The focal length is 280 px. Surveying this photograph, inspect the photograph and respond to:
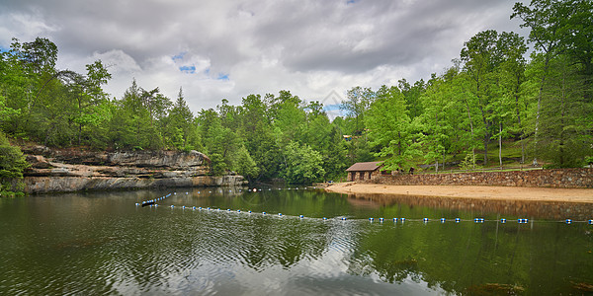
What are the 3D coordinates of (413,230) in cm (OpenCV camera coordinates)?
(808, 570, 1900)

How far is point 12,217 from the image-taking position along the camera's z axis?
73.9ft

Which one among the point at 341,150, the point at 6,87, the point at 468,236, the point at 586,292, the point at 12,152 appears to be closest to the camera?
the point at 586,292

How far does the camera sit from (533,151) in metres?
32.5

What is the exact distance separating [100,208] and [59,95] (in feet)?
112

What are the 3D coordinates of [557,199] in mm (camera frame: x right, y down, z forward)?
(27419, 5442, 28875)

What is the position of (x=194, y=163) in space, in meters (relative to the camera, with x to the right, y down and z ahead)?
(-23.64, 3.54, 63.62)

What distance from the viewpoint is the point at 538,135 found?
105ft

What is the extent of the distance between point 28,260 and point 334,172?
60581mm

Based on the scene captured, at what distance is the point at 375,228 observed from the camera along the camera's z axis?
19.9 m

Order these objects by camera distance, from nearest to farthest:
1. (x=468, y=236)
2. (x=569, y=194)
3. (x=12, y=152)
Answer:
(x=468, y=236)
(x=569, y=194)
(x=12, y=152)

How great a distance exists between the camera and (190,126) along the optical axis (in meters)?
69.2

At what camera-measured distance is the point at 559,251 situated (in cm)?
1359

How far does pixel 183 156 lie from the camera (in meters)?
62.2

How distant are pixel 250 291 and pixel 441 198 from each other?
33.4 meters

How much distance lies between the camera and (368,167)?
2323 inches

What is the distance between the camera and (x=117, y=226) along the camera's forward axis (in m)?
20.4

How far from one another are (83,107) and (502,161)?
73863mm

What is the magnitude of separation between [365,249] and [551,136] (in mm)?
30619

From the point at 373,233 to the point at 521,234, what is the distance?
8977 millimetres

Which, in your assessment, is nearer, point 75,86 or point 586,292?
point 586,292

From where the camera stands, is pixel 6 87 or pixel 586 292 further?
pixel 6 87
